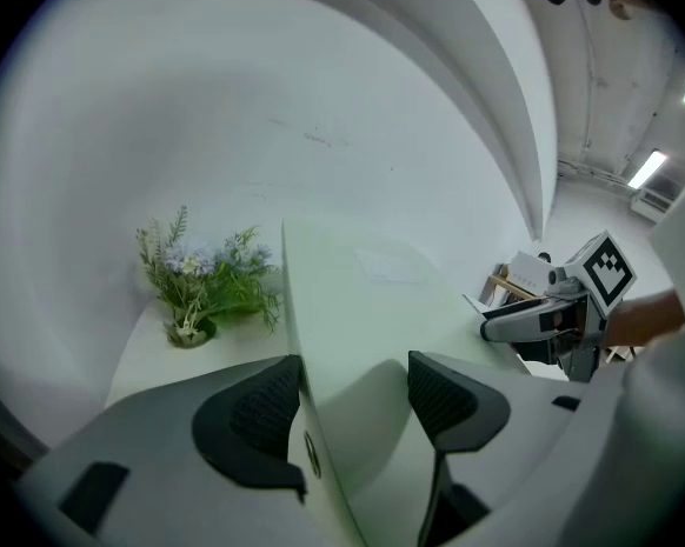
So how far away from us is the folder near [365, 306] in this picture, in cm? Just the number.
11.8
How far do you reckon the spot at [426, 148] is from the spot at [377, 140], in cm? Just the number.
16.4
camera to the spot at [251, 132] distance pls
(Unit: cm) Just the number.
20.3
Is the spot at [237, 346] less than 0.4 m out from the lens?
Yep
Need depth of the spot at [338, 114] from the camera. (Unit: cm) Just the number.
24.3
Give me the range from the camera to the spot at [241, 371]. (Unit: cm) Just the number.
6.8
